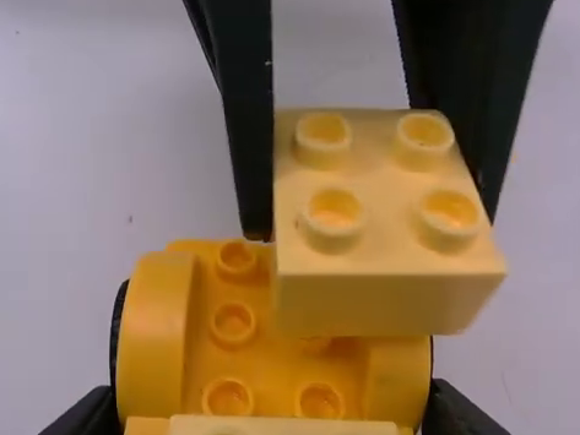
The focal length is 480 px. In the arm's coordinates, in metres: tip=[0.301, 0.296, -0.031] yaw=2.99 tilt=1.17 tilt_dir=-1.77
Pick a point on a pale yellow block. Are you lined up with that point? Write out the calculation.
Pale yellow block: at (375, 287)
Going straight down, the gripper lands at: (268, 413)
Gap right in the image ≈ 0.012 m
Gap up in the image ≈ 0.004 m
Image right, in the arm's axes = (cos(yaw), sin(yaw)) = (cos(2.99), sin(2.99)) = (-0.989, 0.151)
Image up, in the arm's axes = (-sin(yaw), cos(yaw)) = (-0.151, -0.989)
Move = gap right × image right + gap up × image up = 0.012 × (-0.989, 0.151) + 0.004 × (-0.151, -0.989) = (-0.012, -0.002) m
Target = tip + move = (0.301, 0.296) + (-0.012, -0.002) = (0.289, 0.294) m
Distance to move = √((-0.012)² + (-0.002)²) = 0.012 m
Lined up (within 0.02 m)? 0.012 < 0.02, so yes
